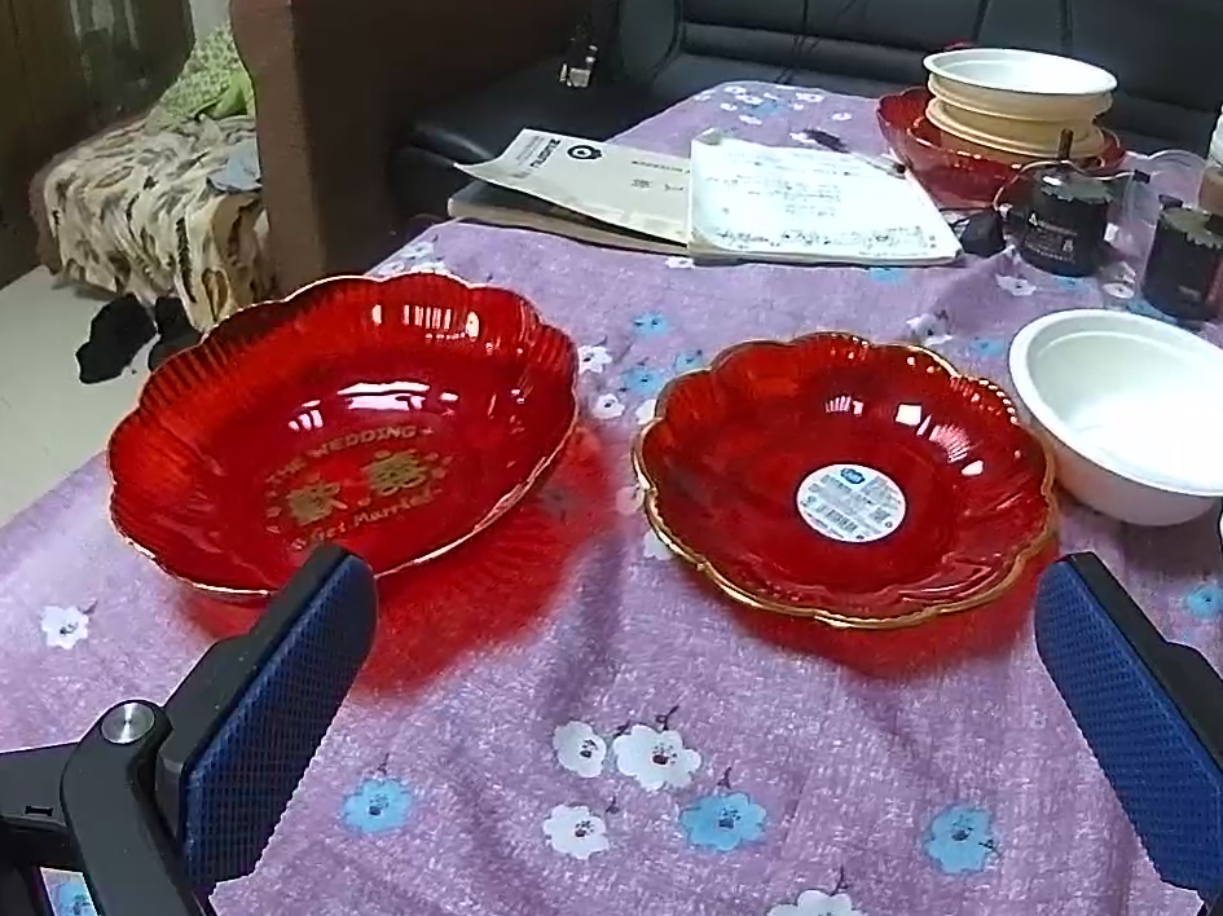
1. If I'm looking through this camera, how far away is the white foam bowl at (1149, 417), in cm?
33.7 centimeters.
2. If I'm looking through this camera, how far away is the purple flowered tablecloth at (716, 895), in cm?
17.9 centimeters.
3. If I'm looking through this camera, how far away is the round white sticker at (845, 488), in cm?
31.8 centimeters.
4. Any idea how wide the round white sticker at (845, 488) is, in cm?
4.5 centimeters.
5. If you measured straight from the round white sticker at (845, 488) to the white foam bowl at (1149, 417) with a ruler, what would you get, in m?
0.157 meters.
